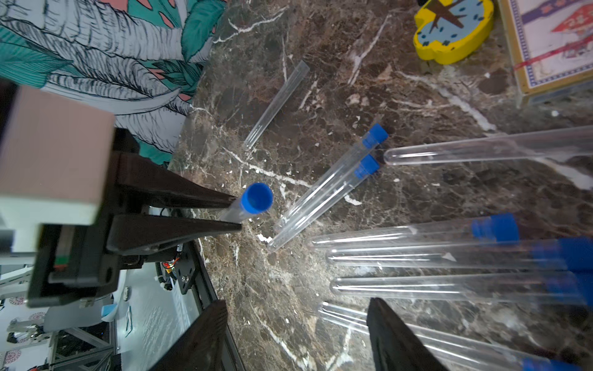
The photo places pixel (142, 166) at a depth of 12.9 centimeters.
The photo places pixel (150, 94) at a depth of 54.9 centimeters.
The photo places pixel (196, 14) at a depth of 52.9 centimeters.
